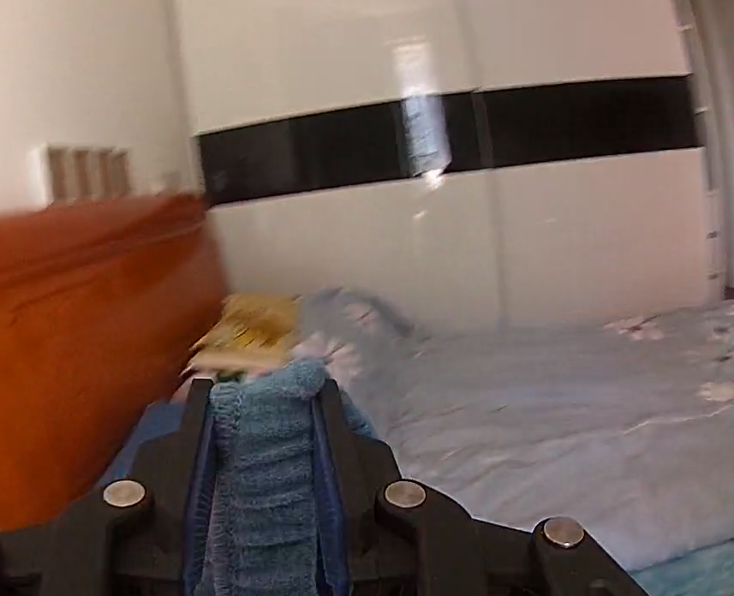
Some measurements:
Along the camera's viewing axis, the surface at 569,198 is one hundred eighty-eight centimetres out.
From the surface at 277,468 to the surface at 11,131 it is one hundred nineteen centimetres.
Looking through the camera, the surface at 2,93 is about ninety centimetres away.
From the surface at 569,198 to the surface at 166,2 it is one hundred seventy-four centimetres.
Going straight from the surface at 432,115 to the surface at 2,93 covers one hundred forty-two centimetres.
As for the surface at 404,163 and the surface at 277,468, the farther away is the surface at 404,163.
